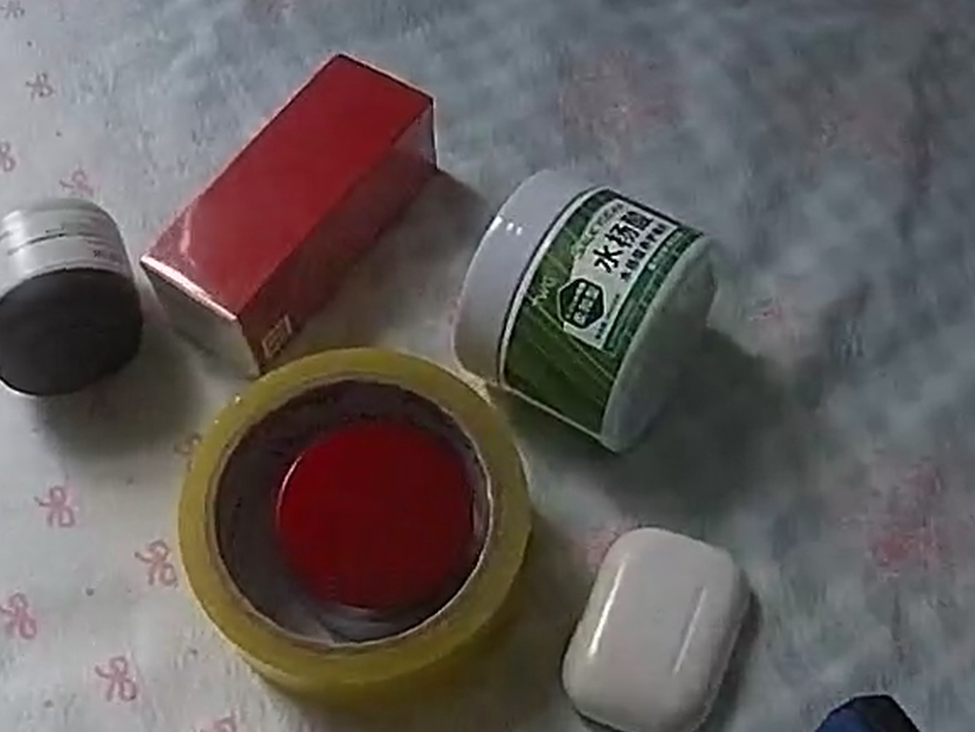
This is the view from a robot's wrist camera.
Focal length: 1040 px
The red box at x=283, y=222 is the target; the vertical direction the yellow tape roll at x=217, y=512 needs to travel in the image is up.
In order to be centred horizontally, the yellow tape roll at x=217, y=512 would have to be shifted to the right.
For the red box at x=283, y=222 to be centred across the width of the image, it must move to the right.
